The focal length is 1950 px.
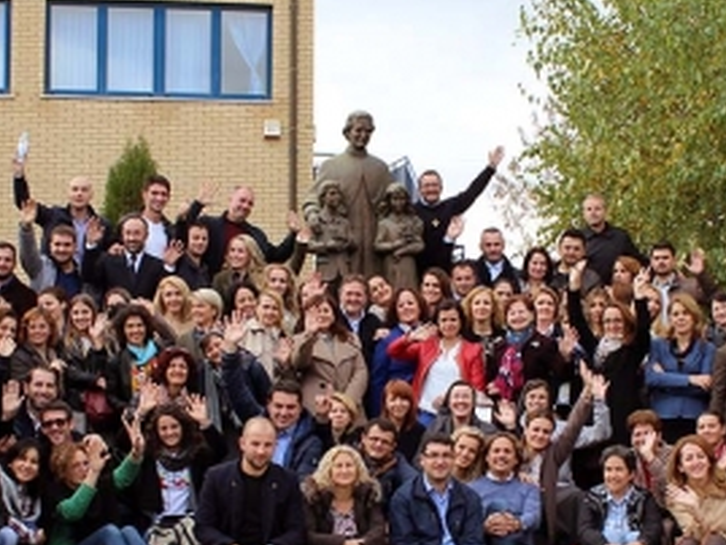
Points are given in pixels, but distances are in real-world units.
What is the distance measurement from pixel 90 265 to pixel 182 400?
310cm

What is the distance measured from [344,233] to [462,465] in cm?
480

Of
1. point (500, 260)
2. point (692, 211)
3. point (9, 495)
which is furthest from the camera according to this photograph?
point (692, 211)

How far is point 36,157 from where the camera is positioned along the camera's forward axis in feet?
95.0

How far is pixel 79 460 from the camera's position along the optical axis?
41.3ft

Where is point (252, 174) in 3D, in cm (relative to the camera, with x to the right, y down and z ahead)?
(-167, -149, 2946)

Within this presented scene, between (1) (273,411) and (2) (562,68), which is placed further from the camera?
(2) (562,68)

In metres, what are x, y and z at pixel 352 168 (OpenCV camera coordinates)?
(-0.10, -0.92, 17.38)

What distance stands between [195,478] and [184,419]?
0.71m

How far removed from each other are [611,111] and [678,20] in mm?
1706

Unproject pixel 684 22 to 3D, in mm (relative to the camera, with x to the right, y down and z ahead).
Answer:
(3949, -3068, 24153)

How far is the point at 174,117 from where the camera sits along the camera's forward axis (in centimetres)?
2941

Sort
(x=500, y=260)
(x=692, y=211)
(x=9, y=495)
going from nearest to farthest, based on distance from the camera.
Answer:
(x=9, y=495), (x=500, y=260), (x=692, y=211)

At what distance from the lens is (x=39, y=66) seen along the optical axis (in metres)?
29.1

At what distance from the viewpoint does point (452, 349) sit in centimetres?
1437

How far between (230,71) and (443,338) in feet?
52.4

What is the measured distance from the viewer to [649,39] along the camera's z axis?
81.1ft

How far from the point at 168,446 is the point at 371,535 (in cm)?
161

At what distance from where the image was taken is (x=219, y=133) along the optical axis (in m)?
29.5

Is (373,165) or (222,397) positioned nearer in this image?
(222,397)

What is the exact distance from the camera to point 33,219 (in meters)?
16.4

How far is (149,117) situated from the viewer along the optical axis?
96.2 ft

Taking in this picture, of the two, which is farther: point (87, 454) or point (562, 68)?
point (562, 68)
